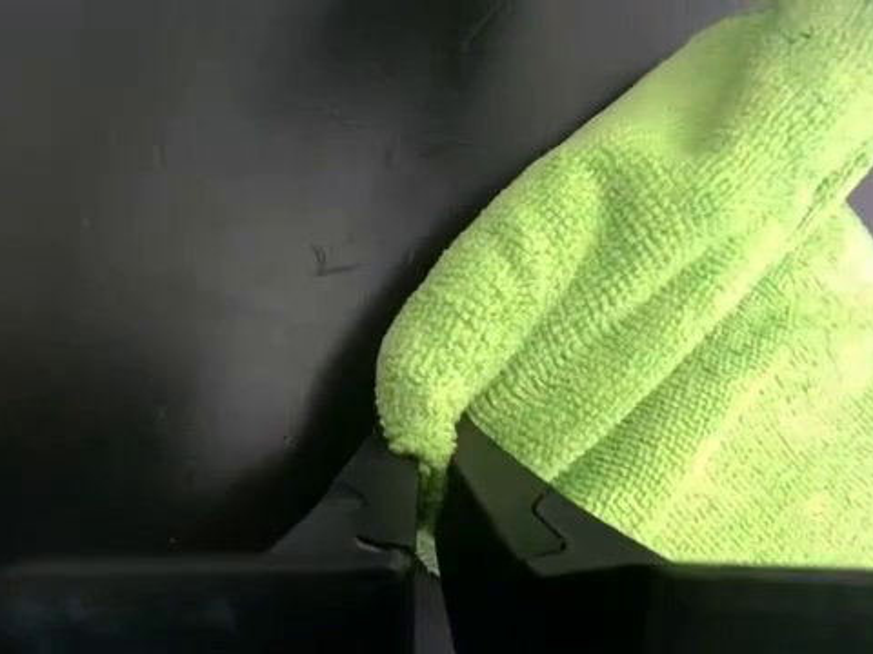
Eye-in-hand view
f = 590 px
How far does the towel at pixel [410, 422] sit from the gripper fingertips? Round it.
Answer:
2 centimeters
